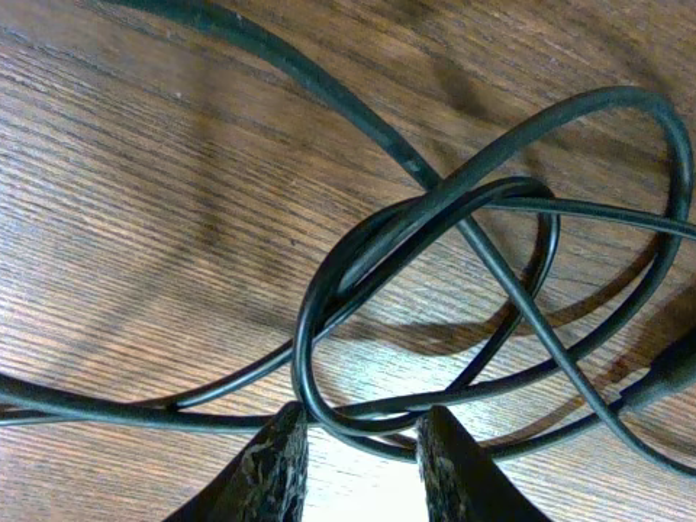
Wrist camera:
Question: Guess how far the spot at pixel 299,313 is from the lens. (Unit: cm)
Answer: ~10.7 cm

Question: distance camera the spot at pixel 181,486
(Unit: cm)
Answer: ~13.9 cm

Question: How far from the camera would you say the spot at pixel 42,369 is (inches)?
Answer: ~4.7 in

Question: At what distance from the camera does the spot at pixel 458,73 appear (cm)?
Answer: ~9.7 cm

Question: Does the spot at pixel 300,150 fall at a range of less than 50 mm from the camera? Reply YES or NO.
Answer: NO

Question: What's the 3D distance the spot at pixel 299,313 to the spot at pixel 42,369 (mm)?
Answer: ~67 mm

